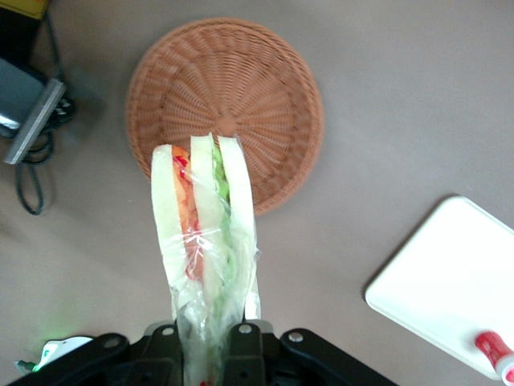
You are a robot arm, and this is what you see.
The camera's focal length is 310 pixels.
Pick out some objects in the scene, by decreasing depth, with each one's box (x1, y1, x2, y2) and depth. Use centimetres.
white rectangular tray: [365, 197, 514, 380]; 59.1 cm
round brown wicker basket: [127, 18, 324, 215]; 47.8 cm
grey metal device: [4, 78, 66, 165]; 43.3 cm

